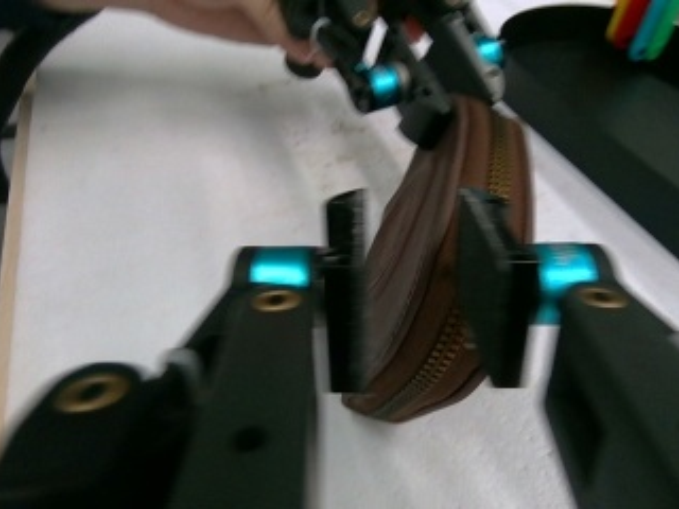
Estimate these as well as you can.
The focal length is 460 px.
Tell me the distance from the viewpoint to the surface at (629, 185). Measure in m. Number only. 0.221
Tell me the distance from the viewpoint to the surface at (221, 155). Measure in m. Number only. 0.267
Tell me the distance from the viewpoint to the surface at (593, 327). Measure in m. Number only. 0.062
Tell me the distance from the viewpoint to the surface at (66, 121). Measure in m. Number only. 0.295
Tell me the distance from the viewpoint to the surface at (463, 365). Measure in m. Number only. 0.108
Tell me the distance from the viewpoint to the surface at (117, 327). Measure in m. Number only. 0.192
